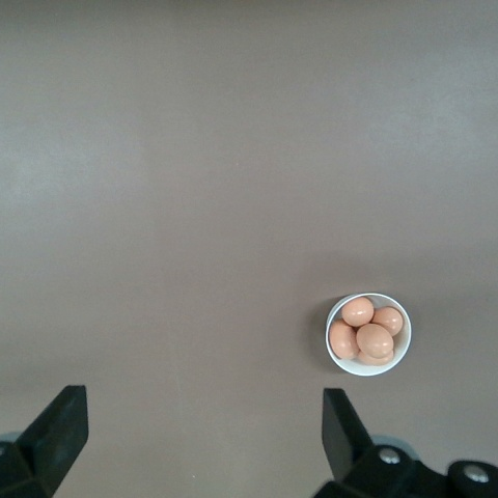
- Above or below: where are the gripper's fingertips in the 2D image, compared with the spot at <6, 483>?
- above
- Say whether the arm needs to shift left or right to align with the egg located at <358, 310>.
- right
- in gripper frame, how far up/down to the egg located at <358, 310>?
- down: 67 mm
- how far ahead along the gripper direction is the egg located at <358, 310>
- 379 mm
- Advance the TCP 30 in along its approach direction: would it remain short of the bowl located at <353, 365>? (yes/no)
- no
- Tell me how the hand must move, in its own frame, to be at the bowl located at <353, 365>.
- right: 181 mm, down: 148 mm, forward: 384 mm
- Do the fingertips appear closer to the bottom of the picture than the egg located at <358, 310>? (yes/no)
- yes
